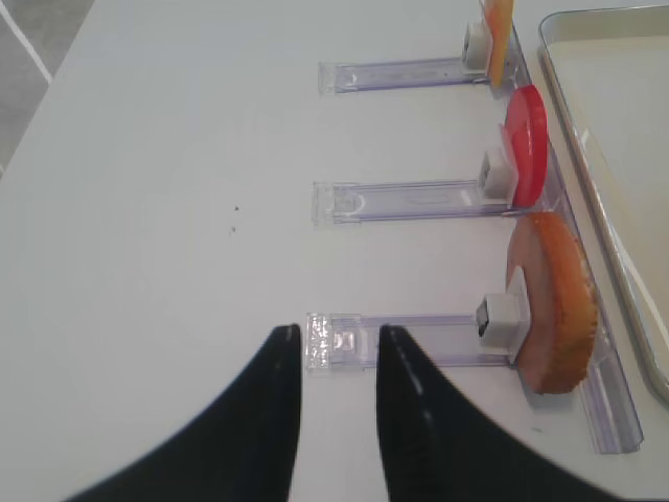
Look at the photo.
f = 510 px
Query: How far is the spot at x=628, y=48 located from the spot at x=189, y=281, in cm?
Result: My estimate is 36.9 centimeters.
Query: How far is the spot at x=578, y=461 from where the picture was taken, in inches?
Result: It's about 10.0 inches away.
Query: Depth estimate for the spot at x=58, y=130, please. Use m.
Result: About 0.430 meters.
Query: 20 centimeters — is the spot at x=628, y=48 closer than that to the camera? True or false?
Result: False
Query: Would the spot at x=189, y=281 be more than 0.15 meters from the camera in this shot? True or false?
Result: True
